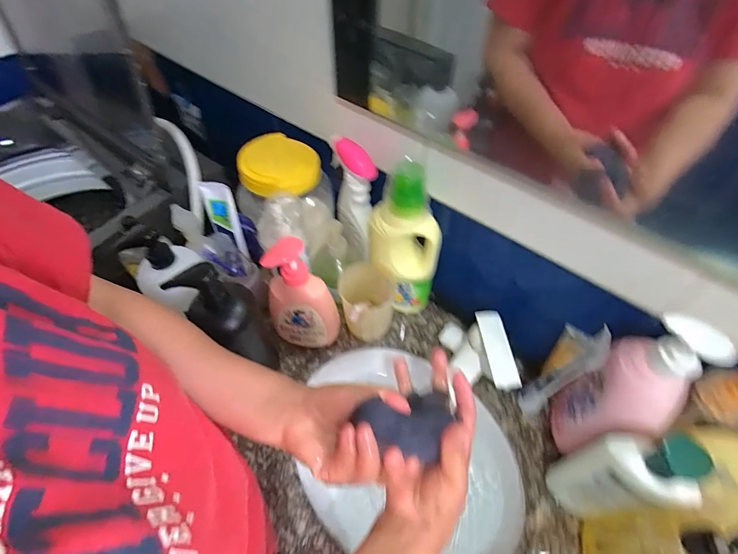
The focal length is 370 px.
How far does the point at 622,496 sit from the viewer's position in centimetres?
37.0

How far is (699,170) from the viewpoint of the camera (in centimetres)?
147.3

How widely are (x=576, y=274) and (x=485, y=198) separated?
14.4cm

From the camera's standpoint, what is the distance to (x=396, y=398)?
35.4 cm

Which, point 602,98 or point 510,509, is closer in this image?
point 510,509

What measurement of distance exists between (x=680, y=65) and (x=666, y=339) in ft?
1.730

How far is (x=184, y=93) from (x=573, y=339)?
0.910 metres

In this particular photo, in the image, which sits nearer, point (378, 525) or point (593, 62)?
point (378, 525)

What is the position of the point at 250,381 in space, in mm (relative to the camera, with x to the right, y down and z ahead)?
(-117, 103, 363)

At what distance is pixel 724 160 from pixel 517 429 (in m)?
1.598

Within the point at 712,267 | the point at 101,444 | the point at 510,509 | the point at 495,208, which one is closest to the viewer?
the point at 101,444

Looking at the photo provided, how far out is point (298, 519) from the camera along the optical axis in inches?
18.31

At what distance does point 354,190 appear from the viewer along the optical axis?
0.565m

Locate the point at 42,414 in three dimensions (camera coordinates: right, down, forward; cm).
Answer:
(-16.8, 7.1, 18.9)

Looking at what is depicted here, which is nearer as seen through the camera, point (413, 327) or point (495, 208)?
point (495, 208)

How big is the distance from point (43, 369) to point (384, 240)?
1.313ft

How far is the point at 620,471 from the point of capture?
357 millimetres

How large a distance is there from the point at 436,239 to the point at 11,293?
17.29 inches

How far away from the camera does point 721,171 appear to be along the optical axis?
1438mm

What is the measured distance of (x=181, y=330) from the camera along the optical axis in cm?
36.7

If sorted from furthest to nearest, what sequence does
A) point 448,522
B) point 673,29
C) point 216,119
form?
1. point 216,119
2. point 673,29
3. point 448,522

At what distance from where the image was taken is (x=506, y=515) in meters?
0.566

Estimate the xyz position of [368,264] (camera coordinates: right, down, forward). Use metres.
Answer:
(-0.001, -0.020, 0.572)
